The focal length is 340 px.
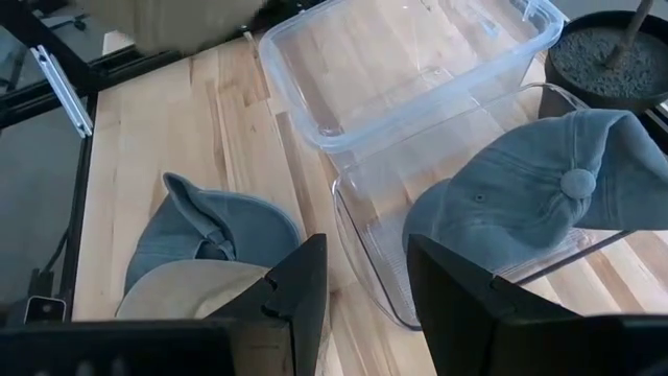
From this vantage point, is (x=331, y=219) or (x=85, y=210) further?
(x=85, y=210)

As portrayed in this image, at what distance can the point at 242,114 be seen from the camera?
0.530 metres

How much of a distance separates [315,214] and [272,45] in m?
0.200

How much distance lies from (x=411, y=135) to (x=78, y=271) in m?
0.472

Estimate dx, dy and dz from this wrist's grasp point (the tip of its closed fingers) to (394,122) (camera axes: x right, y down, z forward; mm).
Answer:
(34, -73, 171)

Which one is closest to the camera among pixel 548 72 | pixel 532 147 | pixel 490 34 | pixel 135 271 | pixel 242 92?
pixel 532 147

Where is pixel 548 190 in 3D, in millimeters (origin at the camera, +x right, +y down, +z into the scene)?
(130, 1, 210)

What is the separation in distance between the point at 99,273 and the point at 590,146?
54.6cm

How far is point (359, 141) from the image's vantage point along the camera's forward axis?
0.918 ft

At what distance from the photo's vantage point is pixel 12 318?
0.372 m

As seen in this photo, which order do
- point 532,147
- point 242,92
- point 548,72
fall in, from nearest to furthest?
point 532,147, point 548,72, point 242,92

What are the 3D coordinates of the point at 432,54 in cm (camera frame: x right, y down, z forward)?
(13.9, -20.1, 50.5)

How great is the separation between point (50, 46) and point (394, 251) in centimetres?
64.4

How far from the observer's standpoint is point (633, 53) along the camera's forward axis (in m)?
0.337

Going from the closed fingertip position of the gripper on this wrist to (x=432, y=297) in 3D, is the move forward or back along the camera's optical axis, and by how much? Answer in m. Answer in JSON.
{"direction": "back", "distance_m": 0.026}

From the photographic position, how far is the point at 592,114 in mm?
200

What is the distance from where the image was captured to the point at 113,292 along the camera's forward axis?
1.400 ft

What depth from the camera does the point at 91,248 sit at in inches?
18.39

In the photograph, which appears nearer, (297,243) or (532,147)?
(532,147)

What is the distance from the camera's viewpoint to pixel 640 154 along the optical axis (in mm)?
208

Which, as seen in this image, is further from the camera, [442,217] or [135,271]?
[135,271]

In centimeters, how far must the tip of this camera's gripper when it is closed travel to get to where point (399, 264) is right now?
27.6

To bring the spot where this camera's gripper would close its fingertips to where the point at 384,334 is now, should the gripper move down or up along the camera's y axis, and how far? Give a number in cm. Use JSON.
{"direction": "down", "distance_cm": 12.9}

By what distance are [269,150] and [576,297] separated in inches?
15.68

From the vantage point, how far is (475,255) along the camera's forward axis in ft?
0.710

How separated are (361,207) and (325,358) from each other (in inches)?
6.73

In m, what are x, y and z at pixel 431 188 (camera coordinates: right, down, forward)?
(0.105, -0.001, 0.385)
